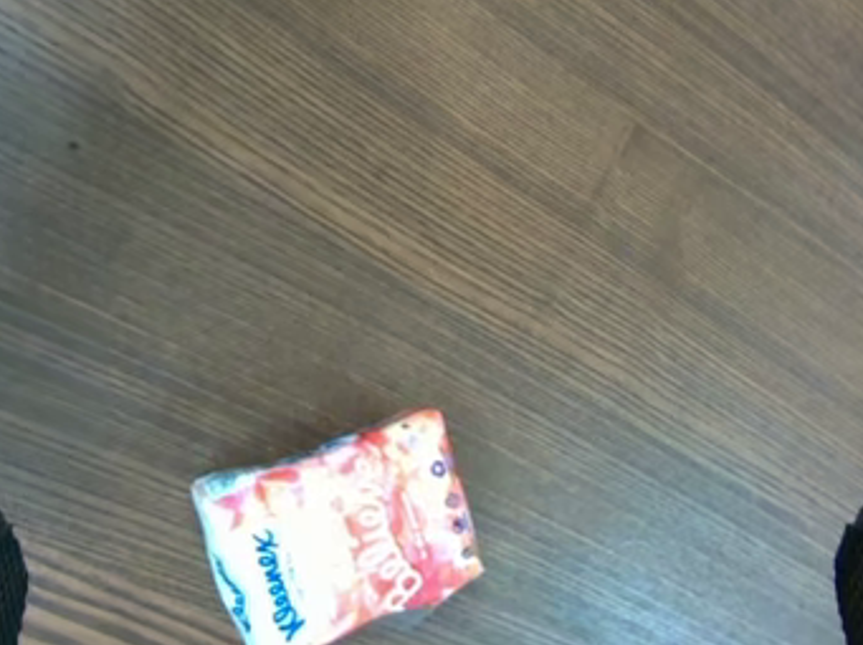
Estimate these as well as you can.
<question>What distance lies between the small red-and-white packet located at (335,527) and the tips of the gripper, in inches? A rough figure will do. Number only.</question>
<answer>5</answer>
